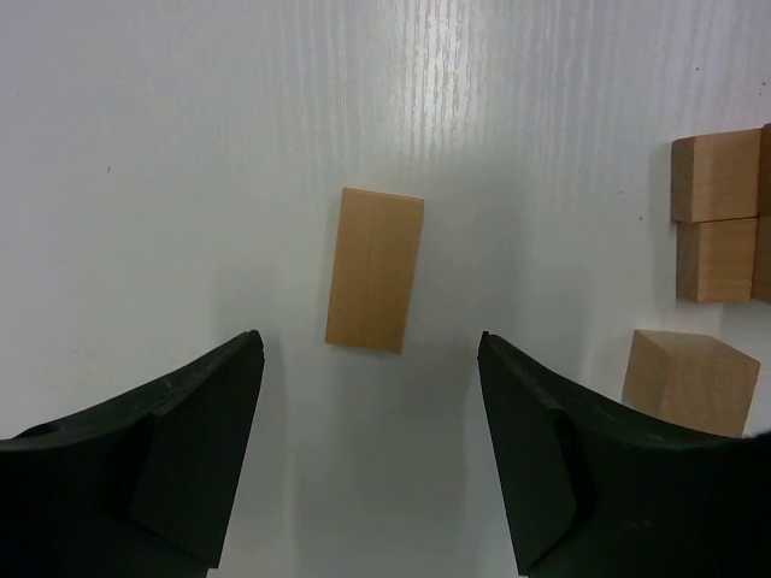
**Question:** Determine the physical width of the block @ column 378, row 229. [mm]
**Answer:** I'd put it at 25 mm.

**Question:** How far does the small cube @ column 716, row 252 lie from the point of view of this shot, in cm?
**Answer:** 13.6 cm from the camera.

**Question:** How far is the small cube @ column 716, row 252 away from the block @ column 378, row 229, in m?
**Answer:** Around 0.099 m.

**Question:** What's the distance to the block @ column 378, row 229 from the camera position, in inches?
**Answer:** Looks like 5.7 in.

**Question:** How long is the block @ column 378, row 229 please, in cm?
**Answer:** Probably 4.9 cm.

